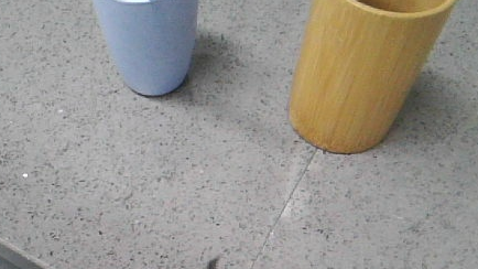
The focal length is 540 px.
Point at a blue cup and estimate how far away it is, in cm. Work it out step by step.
Position in the image: (149, 32)
Endpoints: (96, 11), (196, 11)
Size in pixels = 196 − 96 = 100 px
Actual size ≈ 6.8 cm
Depth = focal length × actual size / size in pixels = 540 × 6.8 / 100 = 36.7 cm
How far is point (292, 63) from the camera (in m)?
0.455
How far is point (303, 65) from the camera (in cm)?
37.2
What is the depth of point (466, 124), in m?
0.420
